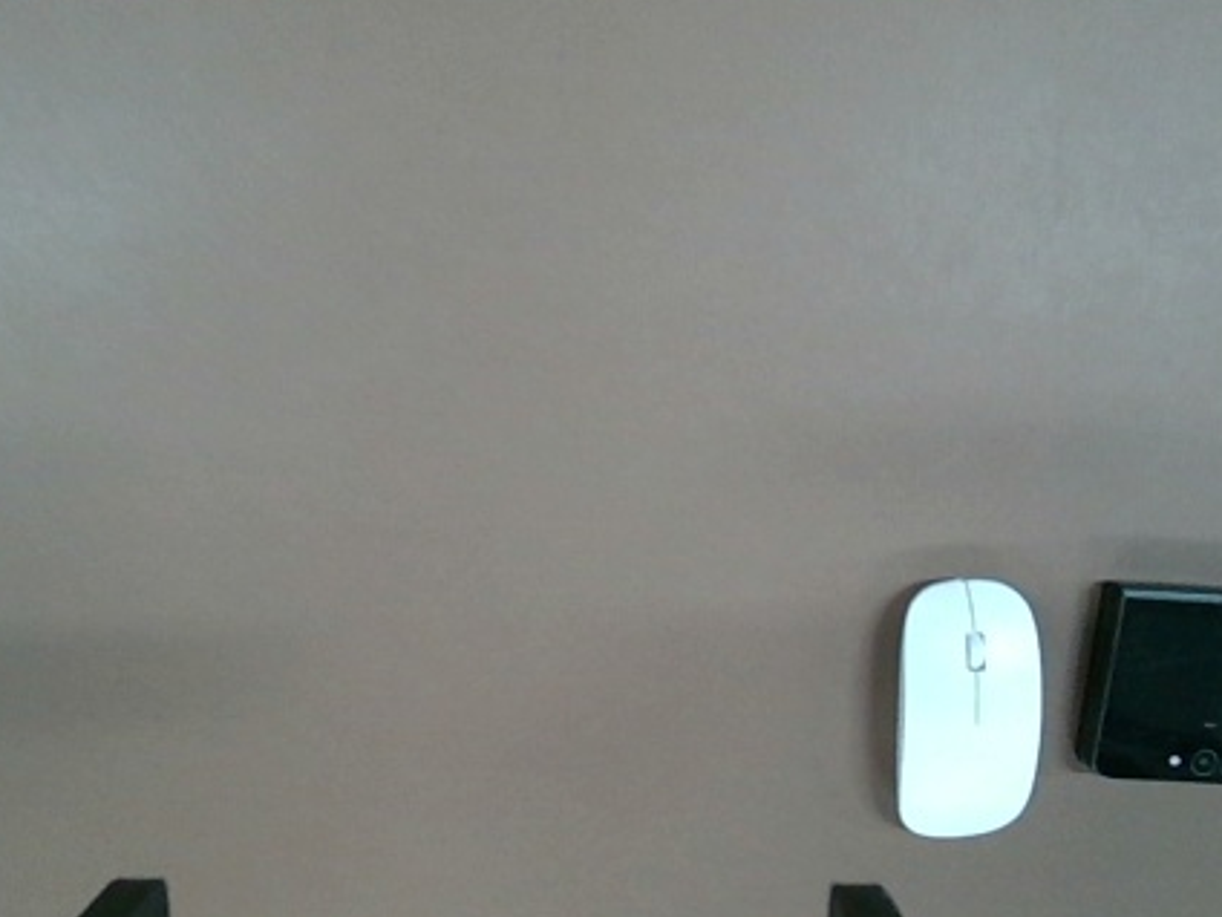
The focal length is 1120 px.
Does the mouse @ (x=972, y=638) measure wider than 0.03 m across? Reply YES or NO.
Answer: YES
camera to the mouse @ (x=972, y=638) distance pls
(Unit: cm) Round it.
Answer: approximately 45 cm
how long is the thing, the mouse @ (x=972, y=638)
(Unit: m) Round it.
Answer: approximately 0.11 m
